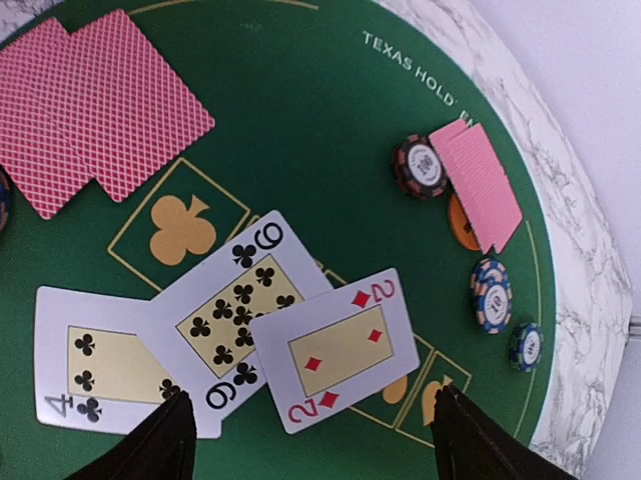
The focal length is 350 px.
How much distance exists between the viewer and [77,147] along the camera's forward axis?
0.125 meters

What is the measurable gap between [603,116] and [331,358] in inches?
16.32

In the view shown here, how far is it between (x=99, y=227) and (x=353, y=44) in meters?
0.189

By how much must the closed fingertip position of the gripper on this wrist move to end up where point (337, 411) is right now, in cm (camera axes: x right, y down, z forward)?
(1.2, 3.9, 7.2)

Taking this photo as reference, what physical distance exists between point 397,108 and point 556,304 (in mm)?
238

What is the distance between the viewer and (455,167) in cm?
21.3

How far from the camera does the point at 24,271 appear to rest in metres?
0.115

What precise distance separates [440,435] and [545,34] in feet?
1.345

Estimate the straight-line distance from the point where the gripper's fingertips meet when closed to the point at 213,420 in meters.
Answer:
0.074

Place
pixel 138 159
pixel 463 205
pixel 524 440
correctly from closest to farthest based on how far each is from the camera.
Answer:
pixel 138 159, pixel 463 205, pixel 524 440

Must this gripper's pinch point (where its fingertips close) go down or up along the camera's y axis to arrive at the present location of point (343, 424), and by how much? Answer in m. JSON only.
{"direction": "down", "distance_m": 0.048}

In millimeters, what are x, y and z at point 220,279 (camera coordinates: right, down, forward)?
(-41, 19, 152)

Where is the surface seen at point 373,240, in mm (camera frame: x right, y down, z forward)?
(33, 2, 188)

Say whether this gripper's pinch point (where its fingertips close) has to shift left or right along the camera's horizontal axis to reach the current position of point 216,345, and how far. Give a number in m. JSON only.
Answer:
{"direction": "left", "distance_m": 0.044}

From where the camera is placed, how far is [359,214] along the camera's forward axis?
0.612ft

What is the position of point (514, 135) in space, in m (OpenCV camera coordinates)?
(0.188, -0.095, 0.275)

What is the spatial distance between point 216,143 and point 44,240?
94mm

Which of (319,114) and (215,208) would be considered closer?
(215,208)

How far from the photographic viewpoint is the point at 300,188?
17.5 centimetres

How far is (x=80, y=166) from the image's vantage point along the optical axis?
0.126 m

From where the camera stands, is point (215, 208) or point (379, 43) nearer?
point (215, 208)

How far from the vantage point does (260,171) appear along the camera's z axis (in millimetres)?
167

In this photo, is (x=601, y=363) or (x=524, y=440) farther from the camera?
(x=601, y=363)

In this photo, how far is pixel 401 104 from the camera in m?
0.214

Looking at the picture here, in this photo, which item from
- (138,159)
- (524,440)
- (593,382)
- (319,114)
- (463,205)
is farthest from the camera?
(593,382)

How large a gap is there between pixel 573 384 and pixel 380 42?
0.390 m

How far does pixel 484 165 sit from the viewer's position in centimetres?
23.6
